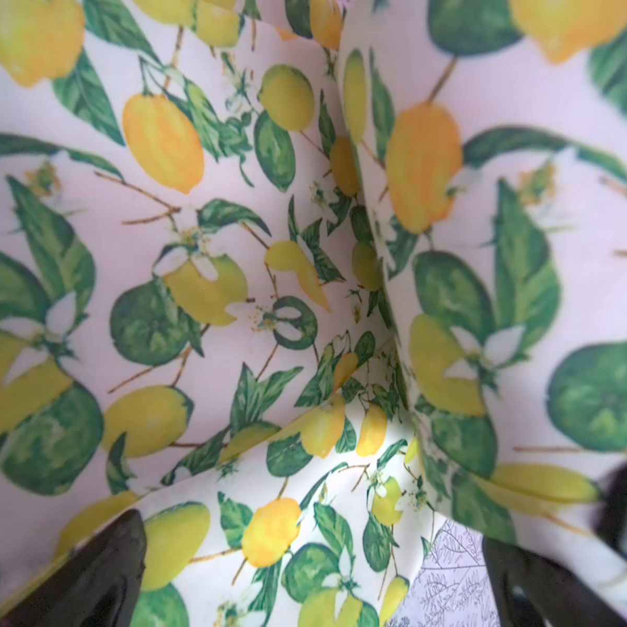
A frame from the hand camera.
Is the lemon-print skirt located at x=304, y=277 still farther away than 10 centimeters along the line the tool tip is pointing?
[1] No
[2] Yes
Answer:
1
